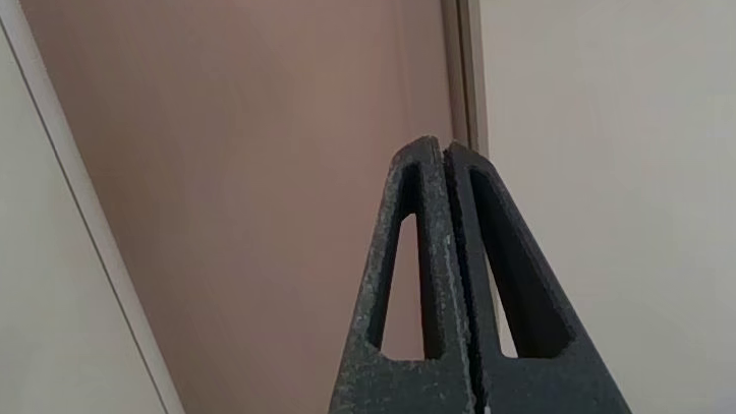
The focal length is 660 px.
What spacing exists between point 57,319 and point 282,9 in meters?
0.276

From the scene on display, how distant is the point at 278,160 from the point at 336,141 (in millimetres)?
55

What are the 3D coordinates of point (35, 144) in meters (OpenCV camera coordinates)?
(-0.217, -0.041, 0.433)

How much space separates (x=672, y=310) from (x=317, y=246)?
0.317 metres

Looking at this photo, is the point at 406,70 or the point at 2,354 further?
the point at 406,70

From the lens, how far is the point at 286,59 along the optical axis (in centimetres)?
53.3

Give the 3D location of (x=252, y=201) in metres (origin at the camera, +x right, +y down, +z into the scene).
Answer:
(-0.104, -0.005, 0.602)

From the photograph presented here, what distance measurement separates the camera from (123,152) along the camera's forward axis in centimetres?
58.3

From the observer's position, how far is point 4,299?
0.385m

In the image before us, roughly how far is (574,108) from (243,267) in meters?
0.343

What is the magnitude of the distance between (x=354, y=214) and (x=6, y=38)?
0.307 metres

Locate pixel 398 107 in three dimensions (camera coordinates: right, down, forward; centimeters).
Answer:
(2.6, -8.3, 54.7)

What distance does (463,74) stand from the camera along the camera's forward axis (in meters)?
0.467

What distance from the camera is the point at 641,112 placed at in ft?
1.520

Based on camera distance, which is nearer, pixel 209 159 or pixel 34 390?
pixel 34 390

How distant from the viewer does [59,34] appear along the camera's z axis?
0.531m

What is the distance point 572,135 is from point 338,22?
199mm

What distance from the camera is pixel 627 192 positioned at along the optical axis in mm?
496

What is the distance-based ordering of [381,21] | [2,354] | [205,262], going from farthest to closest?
[205,262] → [381,21] → [2,354]

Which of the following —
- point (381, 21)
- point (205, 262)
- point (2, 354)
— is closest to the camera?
point (2, 354)

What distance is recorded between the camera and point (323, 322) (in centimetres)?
66.9

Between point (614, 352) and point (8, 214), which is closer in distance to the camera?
point (8, 214)

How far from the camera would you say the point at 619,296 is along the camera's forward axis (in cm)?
54.5
